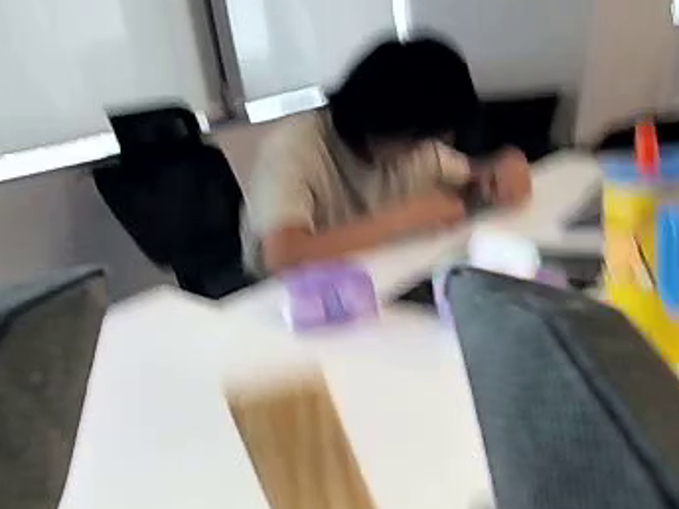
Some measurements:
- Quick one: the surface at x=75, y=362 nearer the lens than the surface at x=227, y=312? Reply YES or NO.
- YES
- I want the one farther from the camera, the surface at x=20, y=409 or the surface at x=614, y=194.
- the surface at x=614, y=194
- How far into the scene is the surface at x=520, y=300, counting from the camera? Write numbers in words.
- eighty-one millimetres
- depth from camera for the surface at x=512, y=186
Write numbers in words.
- one thousand one hundred fifty-four millimetres
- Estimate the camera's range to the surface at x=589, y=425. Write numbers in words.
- sixty-six millimetres
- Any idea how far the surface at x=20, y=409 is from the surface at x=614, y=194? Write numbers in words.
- five hundred fifty-six millimetres
